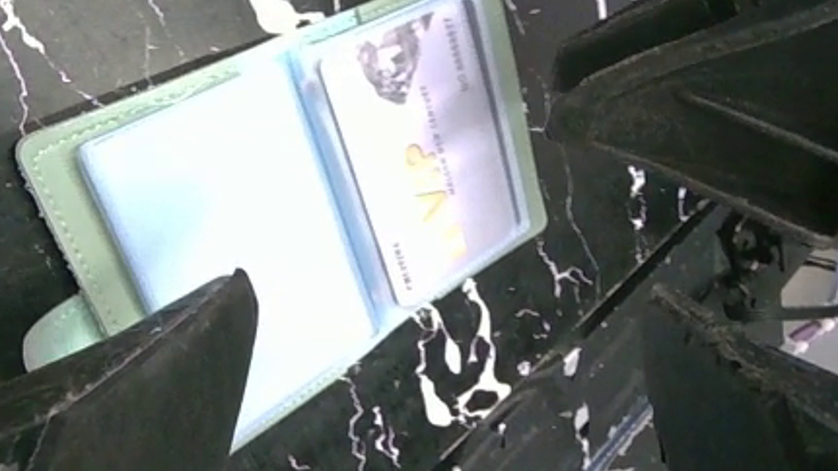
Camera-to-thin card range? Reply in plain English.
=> Depth: 9.3 inches.
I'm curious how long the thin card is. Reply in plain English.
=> Estimated 3.5 inches.
